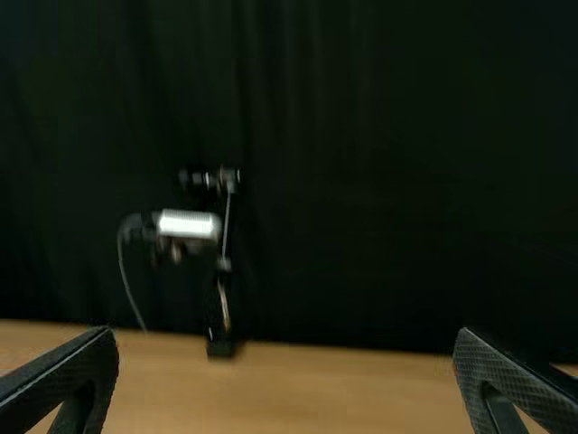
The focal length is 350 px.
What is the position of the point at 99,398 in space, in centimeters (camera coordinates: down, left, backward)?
(4.5, 4.6, -8.7)

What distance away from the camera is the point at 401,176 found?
59.2cm

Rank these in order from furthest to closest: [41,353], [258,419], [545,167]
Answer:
[41,353] > [545,167] > [258,419]

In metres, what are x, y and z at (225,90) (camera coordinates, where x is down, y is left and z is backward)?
(-0.217, 0.098, -0.595)

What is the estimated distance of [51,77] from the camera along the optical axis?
2.032 feet

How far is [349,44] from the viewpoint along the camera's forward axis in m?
0.54

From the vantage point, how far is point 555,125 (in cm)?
52.1

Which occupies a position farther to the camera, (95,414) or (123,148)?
(123,148)

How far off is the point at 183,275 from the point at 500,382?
2.268 feet

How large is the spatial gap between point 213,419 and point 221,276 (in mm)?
211

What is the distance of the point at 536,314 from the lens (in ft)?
2.06

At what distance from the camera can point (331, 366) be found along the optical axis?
0.57m

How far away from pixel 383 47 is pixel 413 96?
0.09m

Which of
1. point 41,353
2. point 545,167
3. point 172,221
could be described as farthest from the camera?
point 41,353

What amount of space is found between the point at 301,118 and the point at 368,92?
117 mm

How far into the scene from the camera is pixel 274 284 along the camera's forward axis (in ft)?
2.34

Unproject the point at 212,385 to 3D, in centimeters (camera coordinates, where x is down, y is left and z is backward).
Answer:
(26.0, 11.0, -54.2)

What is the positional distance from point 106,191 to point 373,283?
551mm

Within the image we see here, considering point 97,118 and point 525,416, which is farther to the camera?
point 97,118

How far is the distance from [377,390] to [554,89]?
51.4 cm

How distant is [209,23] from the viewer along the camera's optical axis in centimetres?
55.8

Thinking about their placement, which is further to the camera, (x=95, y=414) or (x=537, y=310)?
(x=537, y=310)

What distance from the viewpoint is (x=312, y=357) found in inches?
23.10
